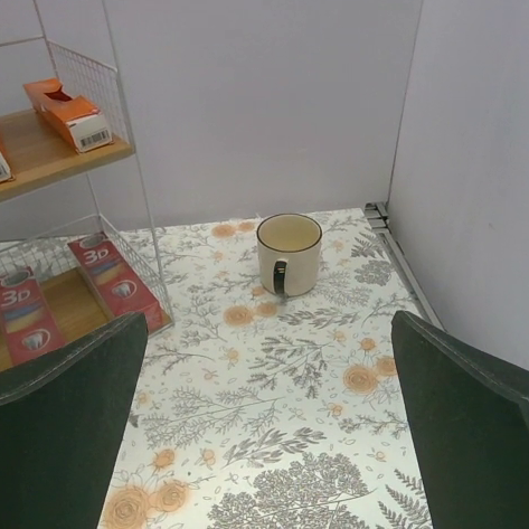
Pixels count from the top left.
What are the camera-frame x, y, z coordinates of the cream mug, in mm? The axes are x forward, y left, z up.
Answer:
(603, -25, 38)
